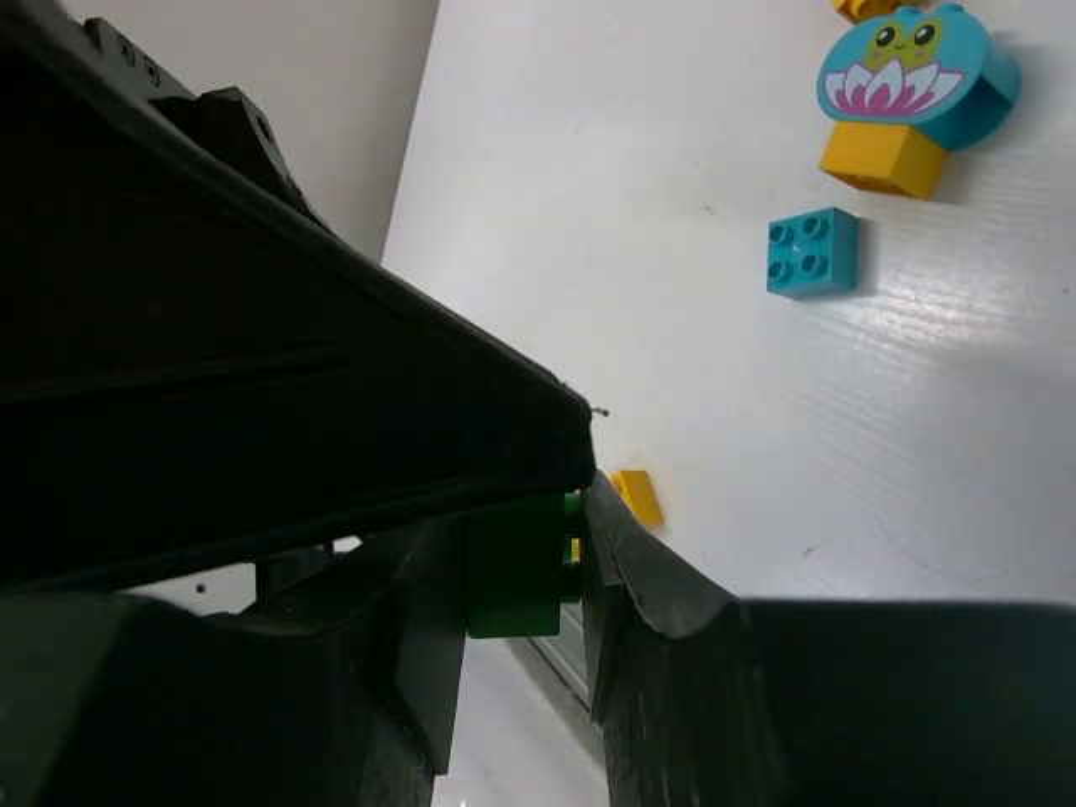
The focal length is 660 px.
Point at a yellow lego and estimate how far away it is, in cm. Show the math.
Pixel: (883, 158)
Opposite edges: (828, 149), (941, 167)
Apparent size = √((941 − 828)² + (167 − 149)²) = 114 px
Real size ≈ 4.2 cm
Distance from the camera = focal length × real size ÷ apparent size = 660 × 4.2 ÷ 114 = 24.3 cm
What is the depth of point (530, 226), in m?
0.481
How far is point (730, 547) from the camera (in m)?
0.318
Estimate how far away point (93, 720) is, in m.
0.031
